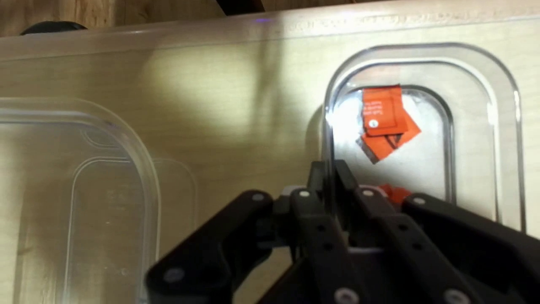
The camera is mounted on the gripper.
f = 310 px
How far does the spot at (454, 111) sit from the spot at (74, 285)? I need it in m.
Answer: 0.280 m
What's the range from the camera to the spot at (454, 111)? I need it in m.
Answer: 0.185 m
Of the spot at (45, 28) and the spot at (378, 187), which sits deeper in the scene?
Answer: The spot at (45, 28)
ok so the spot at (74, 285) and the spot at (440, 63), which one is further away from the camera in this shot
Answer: The spot at (74, 285)
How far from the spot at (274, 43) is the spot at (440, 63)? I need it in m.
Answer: 0.103 m
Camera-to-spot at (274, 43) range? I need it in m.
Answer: 0.205 m
